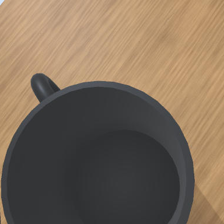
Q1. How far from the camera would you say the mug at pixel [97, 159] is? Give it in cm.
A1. 19.7

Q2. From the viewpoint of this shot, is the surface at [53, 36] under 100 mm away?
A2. No

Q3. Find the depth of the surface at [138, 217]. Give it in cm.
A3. 17.9

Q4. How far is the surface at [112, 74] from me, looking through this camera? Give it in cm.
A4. 22.0

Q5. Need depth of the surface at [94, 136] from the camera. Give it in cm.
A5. 19.6

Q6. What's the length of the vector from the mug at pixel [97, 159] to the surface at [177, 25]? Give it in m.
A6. 0.127

